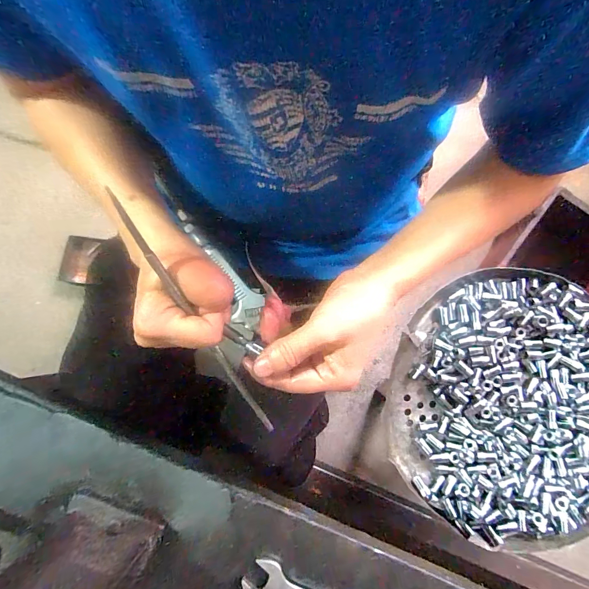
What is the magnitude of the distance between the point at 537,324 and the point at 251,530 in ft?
1.516

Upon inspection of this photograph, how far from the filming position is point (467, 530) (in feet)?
1.521

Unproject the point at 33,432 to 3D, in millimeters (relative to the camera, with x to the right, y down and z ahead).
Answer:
(-233, 125, 341)

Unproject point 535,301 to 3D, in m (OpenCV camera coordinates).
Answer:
(0.366, 0.010, 0.493)

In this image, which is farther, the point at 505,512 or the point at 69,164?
the point at 505,512

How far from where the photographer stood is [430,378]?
493 mm

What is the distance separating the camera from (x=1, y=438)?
1.122 ft

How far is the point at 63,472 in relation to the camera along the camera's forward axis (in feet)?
1.082

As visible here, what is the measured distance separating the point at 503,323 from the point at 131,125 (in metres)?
0.527

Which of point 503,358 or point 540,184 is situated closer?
point 540,184

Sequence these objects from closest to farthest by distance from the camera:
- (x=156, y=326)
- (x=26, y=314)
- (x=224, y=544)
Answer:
(x=156, y=326) < (x=224, y=544) < (x=26, y=314)

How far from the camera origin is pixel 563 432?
0.470 meters

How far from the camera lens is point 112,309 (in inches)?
16.34

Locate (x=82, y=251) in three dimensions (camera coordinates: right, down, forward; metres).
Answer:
(-0.554, -0.116, 0.986)

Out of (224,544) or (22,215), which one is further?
(22,215)

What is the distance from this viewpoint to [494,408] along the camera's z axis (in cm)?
48.2

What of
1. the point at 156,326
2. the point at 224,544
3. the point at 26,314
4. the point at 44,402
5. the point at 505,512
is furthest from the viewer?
the point at 26,314

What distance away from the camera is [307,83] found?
0.204 metres

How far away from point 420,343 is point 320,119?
1.204 ft

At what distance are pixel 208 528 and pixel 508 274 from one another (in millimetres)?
504

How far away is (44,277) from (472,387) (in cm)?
108.9

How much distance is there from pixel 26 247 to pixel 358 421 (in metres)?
1.022

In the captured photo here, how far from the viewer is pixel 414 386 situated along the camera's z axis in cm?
50.3
